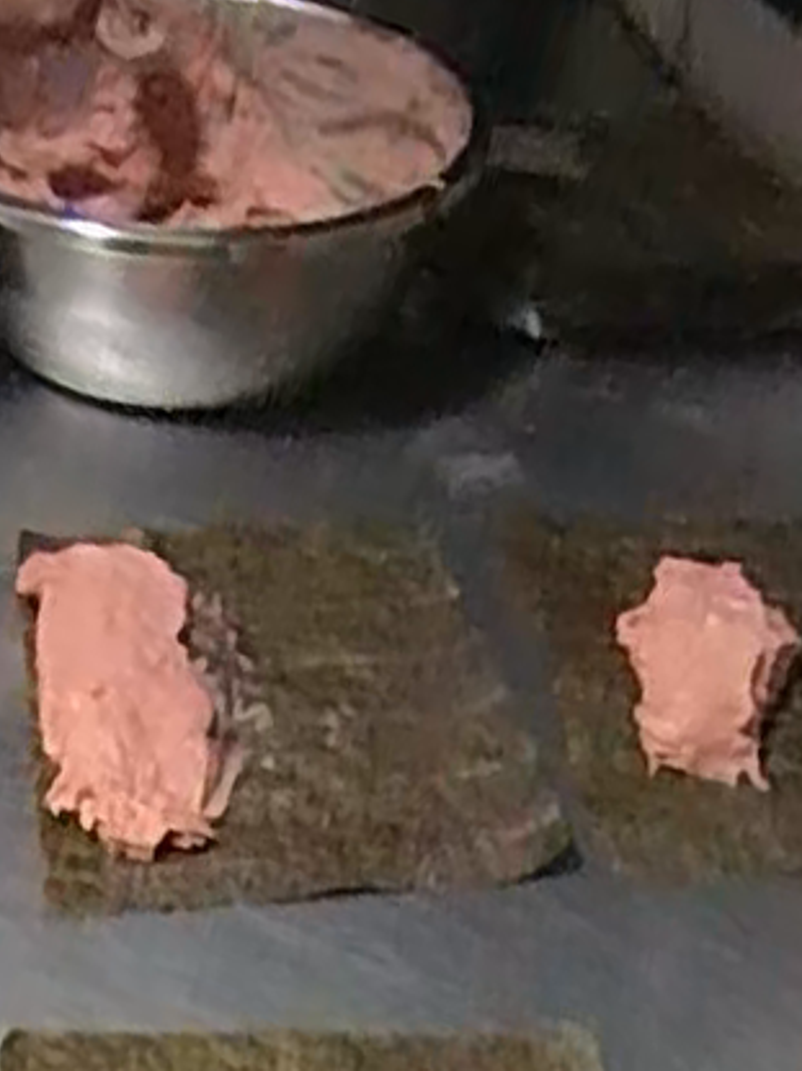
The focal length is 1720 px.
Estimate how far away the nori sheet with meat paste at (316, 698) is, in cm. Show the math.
Endpoints: (39, 825), (568, 825)
True size ~ 21.0 cm
Size in pixels = 568 - 39 = 529 px
Distance from the camera = focal length * true size / size in pixels = 1720 * 21.0 / 529 = 68.3 cm
